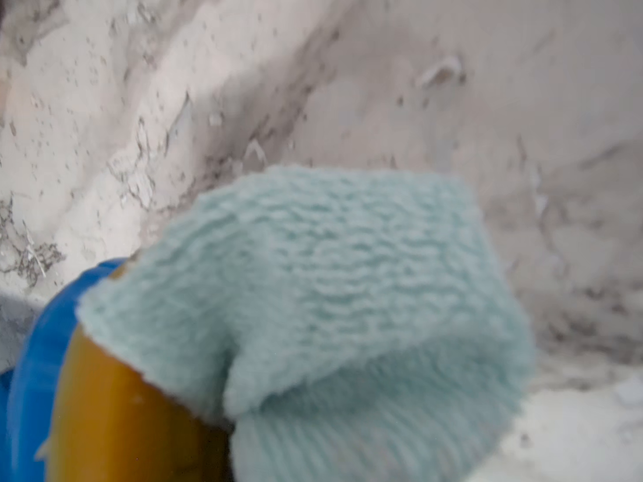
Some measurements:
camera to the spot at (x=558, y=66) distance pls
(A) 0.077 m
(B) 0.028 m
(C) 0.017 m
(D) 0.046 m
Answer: (A) 0.077 m
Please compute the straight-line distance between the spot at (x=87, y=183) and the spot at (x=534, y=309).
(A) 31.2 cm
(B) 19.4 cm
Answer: (B) 19.4 cm
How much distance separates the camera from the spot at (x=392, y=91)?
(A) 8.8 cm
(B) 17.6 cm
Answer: (A) 8.8 cm
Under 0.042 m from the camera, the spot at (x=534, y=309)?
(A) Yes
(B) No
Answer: (B) No
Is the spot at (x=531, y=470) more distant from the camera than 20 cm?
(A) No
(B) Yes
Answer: (A) No
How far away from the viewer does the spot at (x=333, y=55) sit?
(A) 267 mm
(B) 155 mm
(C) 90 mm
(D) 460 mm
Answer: (C) 90 mm
